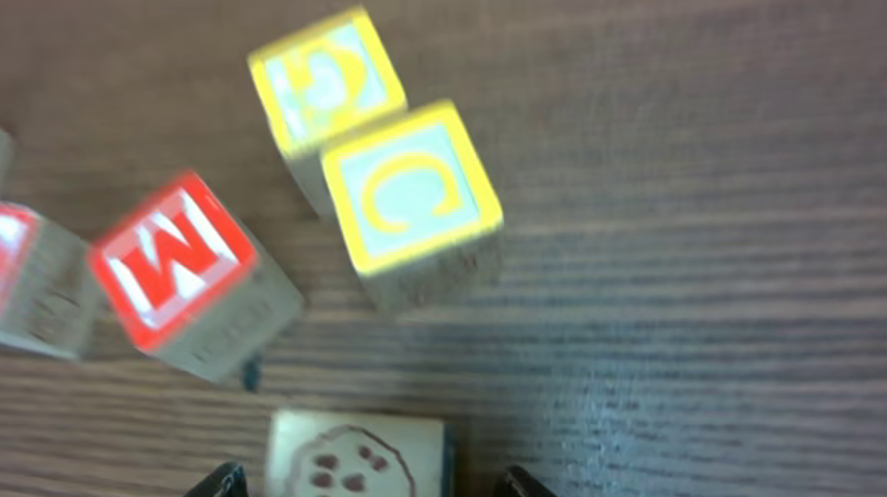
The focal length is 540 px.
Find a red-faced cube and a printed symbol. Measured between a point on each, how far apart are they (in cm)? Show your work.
Red-faced cube: pixel (203, 297), depth ≈ 10.5 cm
Printed symbol: pixel (350, 486), depth ≈ 8.8 cm
Offset across the image ≈ 4.3 cm
Depth offset = 10.5 − 8.8 = 1.7 cm
Distance = √(offset across the image² + depth offset²) = √(4.3² + 1.7²) = 4.6 cm
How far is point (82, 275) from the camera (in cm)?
13.7
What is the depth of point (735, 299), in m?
0.113
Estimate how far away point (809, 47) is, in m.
0.128
